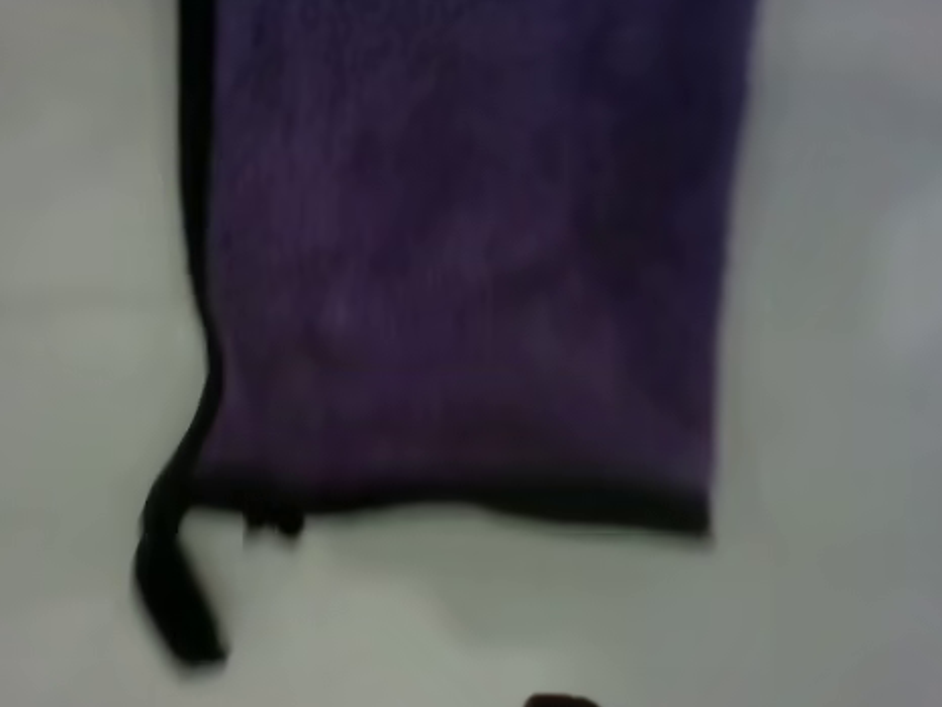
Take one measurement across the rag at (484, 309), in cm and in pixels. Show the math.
Physical size: about 10.8 cm
Edges: (194, 288), (716, 327)
Apparent size = sqrt((716 - 194)^2 + (327 - 288)^2) = 523 px
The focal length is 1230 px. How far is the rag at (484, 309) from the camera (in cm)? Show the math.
Distance from the camera = focal length * physical size / apparent size = 1230 * 10.8 / 523 = 25.4 cm
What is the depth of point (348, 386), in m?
0.251
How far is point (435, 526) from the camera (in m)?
0.265
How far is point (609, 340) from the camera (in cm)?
24.7
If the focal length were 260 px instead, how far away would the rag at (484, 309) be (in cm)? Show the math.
Distance from the camera = focal length * physical size / apparent size = 260 * 10.8 / 523 = 5.4 cm
